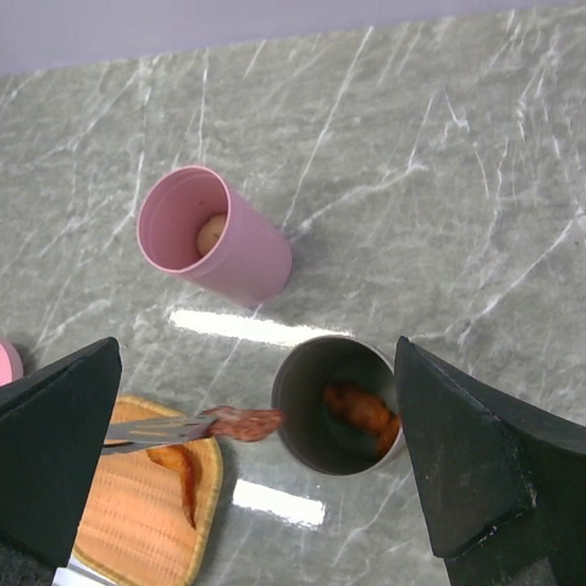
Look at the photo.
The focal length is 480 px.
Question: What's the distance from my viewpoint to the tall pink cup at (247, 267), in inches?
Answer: 19.1 inches

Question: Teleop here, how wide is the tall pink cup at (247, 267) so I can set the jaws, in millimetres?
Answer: 98 millimetres

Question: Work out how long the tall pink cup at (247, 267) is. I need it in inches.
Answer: 7.0 inches

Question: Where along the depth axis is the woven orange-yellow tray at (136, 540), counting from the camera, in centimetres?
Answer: 54.9 centimetres

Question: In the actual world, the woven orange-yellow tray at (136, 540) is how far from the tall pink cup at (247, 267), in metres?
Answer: 0.343 metres

